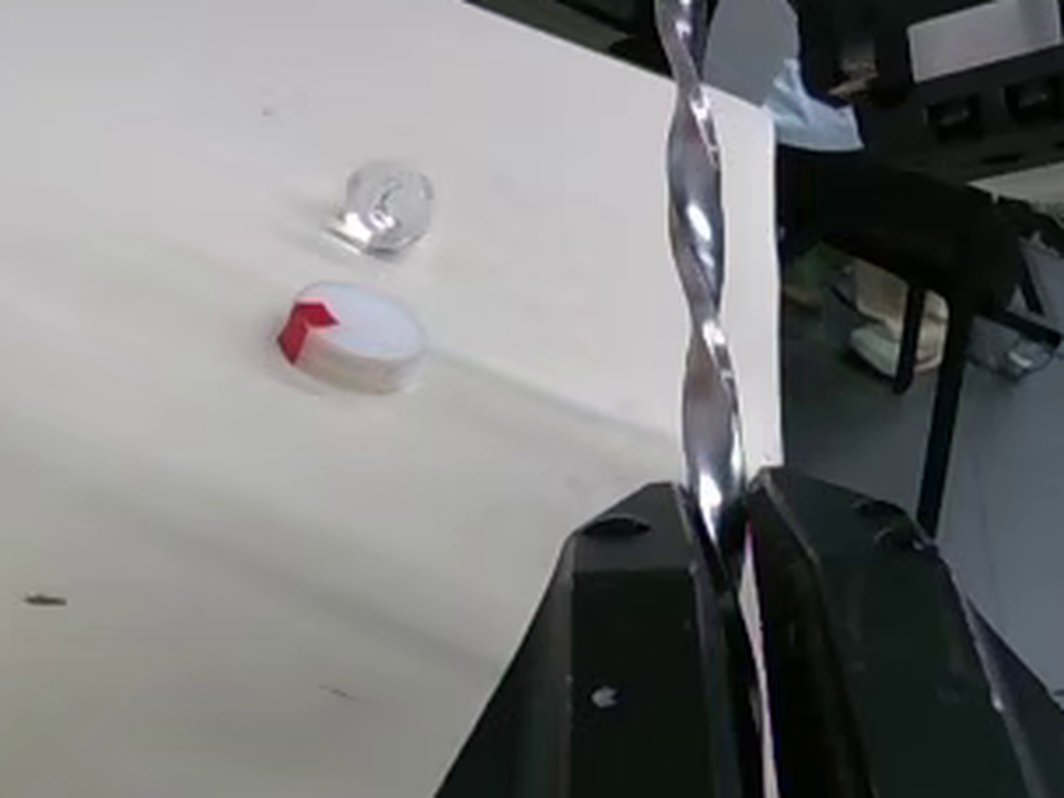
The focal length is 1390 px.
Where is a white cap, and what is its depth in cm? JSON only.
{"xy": [344, 334], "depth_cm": 38.6}
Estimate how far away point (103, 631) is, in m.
0.279
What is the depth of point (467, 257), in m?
0.474
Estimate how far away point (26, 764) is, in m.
0.247
